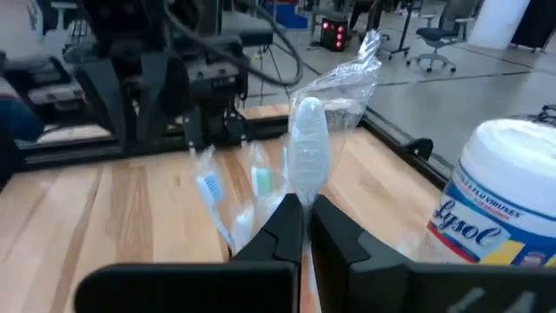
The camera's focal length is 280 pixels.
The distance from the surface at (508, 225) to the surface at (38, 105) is 0.398 m.
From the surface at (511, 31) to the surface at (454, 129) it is 3.756 m.
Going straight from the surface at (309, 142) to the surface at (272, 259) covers 0.044 m.
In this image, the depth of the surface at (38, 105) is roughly 0.232 m.
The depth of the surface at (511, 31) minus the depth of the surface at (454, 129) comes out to 2.183 m.
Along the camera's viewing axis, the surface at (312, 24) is 5.416 m out.
